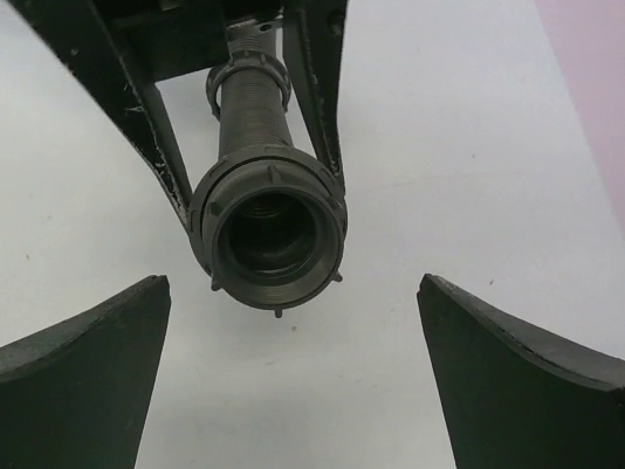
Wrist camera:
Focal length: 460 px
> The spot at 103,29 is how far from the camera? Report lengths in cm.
It's 14.5 centimetres away.
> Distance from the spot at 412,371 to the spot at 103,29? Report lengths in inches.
Just about 14.4 inches.
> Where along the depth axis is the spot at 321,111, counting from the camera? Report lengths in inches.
Close to 7.4 inches.
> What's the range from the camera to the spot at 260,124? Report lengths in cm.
24.2 centimetres.
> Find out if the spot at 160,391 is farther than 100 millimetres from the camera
yes
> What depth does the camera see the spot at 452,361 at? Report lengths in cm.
It's about 12.1 centimetres away.
